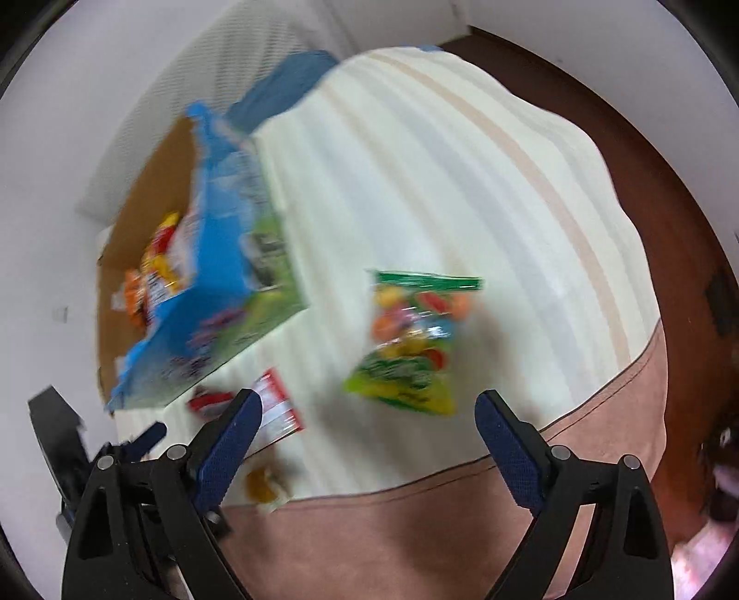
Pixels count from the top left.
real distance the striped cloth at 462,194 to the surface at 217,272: 17 centimeters
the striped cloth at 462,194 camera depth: 18 centimeters
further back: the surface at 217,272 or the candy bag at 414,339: the candy bag at 414,339
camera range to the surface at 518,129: 17 centimeters
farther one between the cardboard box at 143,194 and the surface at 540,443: the cardboard box at 143,194
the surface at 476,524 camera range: 17 centimeters
